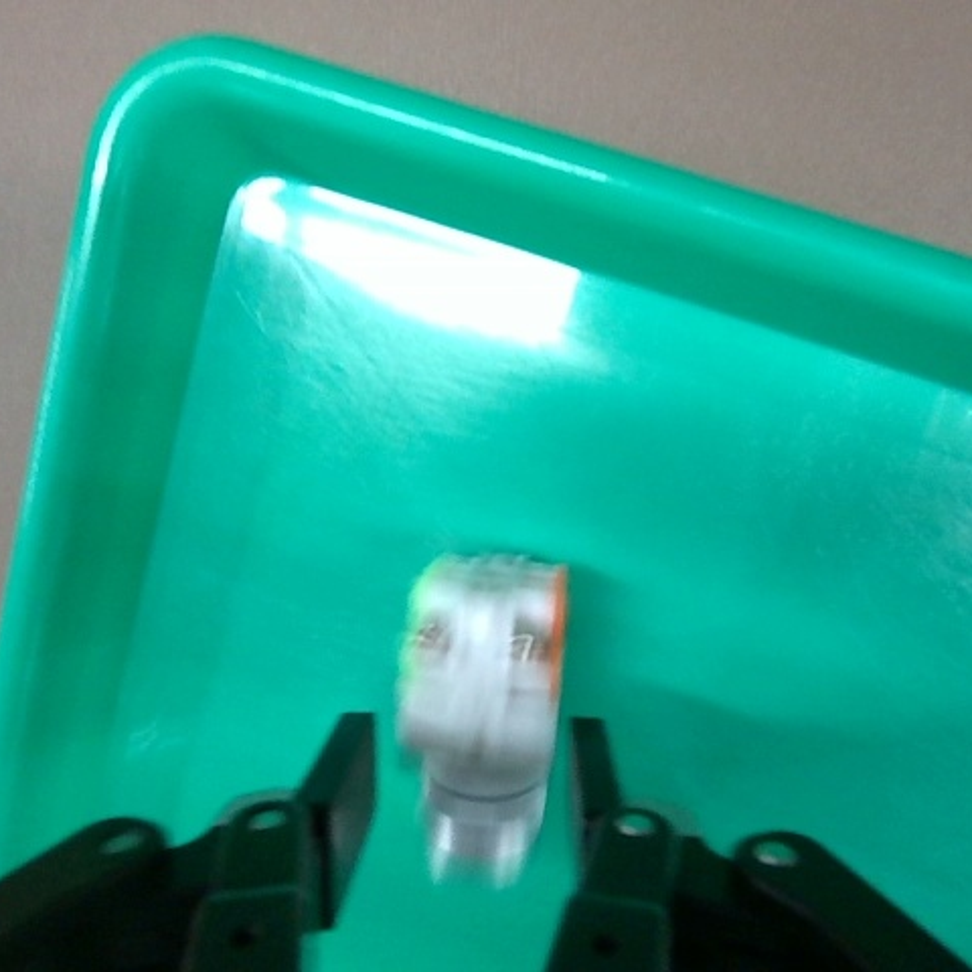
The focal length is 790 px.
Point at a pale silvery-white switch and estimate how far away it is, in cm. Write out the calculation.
Position in the image: (482, 711)
Edges: (397, 712), (556, 725)
Apparent span = √((556 − 397)² + (725 − 712)²) = 160 px
Physical span ≈ 3.2 cm
Distance = focal length × physical span ÷ apparent span = 790 × 3.2 ÷ 160 = 15.8 cm
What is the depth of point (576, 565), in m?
0.186
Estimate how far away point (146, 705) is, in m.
0.213
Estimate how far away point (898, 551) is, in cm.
17.3
